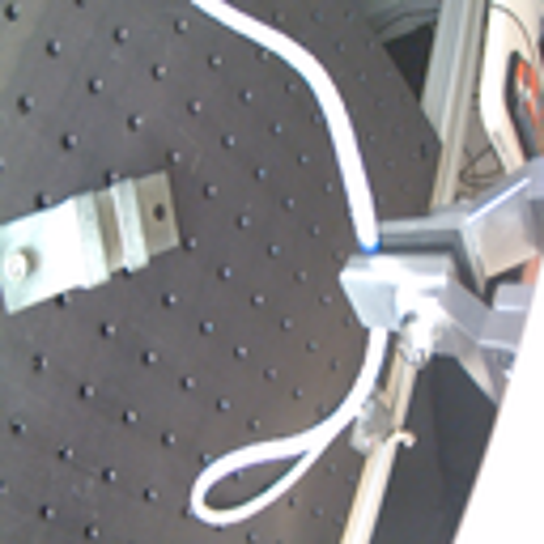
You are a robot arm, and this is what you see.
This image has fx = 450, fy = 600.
Need the farther of the surface at <346, 210> and the surface at <82, 125> from the camera. Reply in plain English.
The surface at <346, 210> is further away.
Along the viewing direction, how far away is the surface at <172, 99>? Reply in plain English.
Approximately 22.4 cm.
Please report the distance between the lens and the surface at <10, 448>. Reply in plain English.
Somewhere near 17.8 cm.
Let me check the distance from the surface at <172, 478> to the surface at <48, 329>. Reply in plain English.
~8.8 cm
How far does the surface at <48, 329> lie from the point of view of this shot? Reply in plain English.
Looks like 19.0 cm.
Report the point-to-point distance between the surface at <82, 125> and the surface at <346, 210>. Reply in plain English.
roughly 17.6 cm
Estimate how far from the lens the surface at <172, 478> is. Reply in plain English.
About 22.9 cm from the camera.
